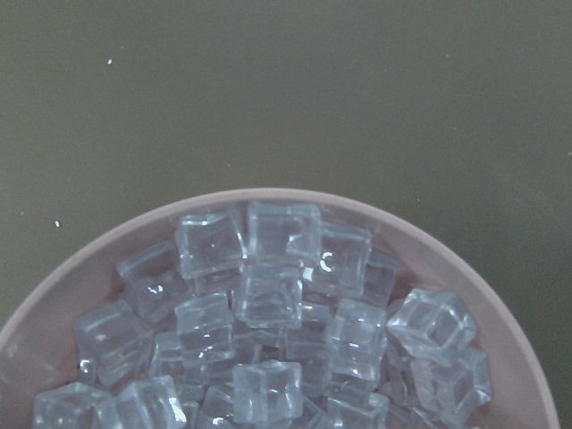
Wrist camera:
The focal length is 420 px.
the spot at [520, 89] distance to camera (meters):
0.243
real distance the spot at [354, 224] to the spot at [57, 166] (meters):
0.172
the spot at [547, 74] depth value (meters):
0.244
